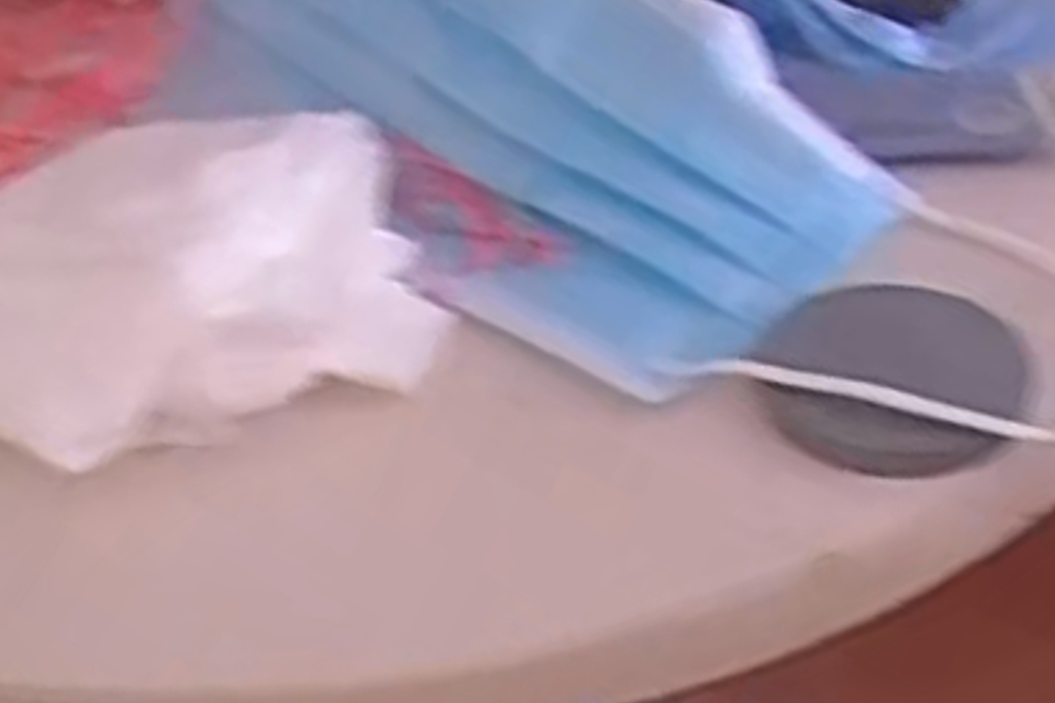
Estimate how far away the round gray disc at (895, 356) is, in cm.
29.6
